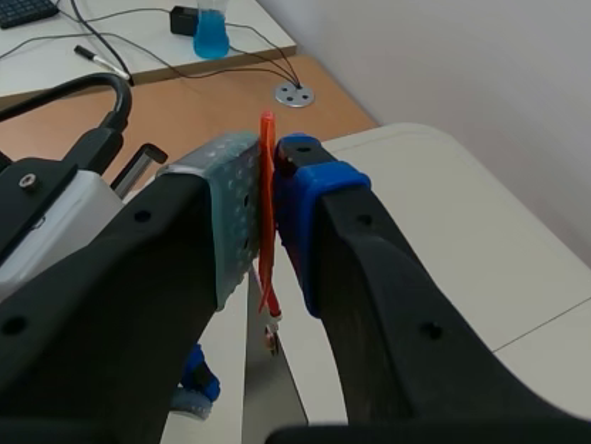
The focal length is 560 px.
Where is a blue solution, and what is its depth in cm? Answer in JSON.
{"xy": [209, 41], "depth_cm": 105.9}
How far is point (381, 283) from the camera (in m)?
0.07
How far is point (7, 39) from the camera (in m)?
1.02
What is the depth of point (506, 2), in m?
0.70
